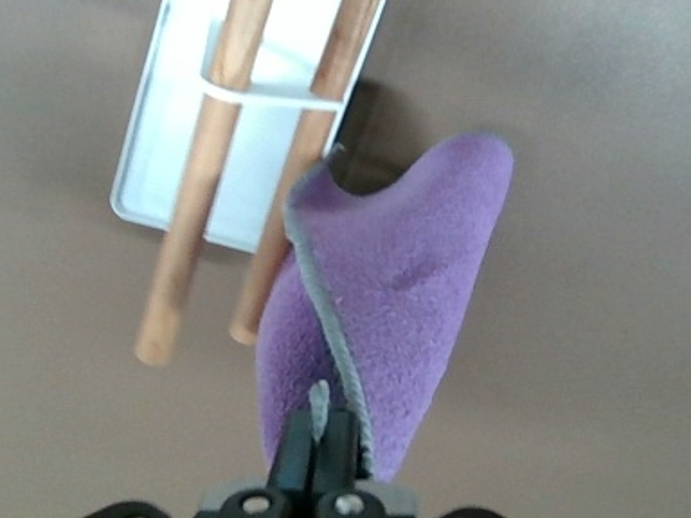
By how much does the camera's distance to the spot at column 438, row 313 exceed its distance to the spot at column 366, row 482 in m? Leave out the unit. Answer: 0.058
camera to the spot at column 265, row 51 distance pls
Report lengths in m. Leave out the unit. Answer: 0.362
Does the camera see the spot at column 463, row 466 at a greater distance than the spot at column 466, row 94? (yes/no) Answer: Yes.
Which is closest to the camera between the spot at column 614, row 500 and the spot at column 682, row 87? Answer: spot at column 682, row 87
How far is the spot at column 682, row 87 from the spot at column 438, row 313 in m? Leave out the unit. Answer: 0.293
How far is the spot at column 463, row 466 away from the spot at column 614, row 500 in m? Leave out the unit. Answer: 0.136
